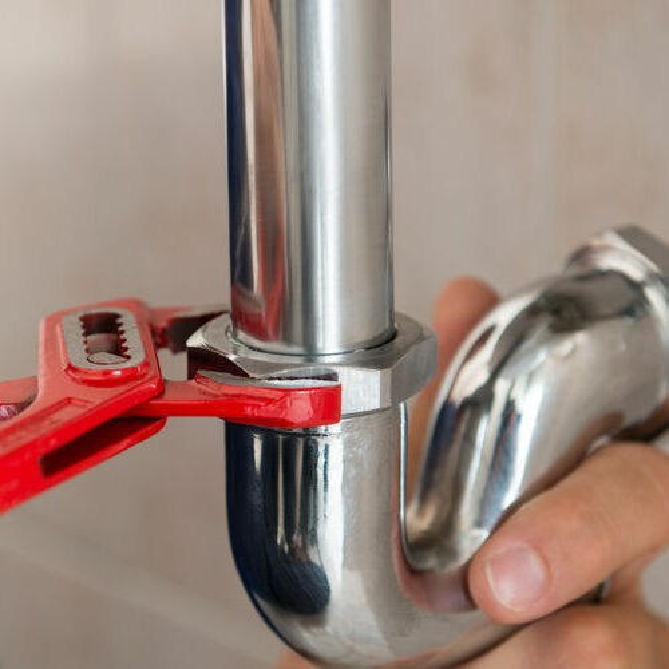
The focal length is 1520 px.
[request] length the metal fitting @ <351, 369> please
(A) 4.0 inches
(B) 18.4 inches
(C) 1.9 inches
(D) 8.6 inches
[reply] (C) 1.9 inches
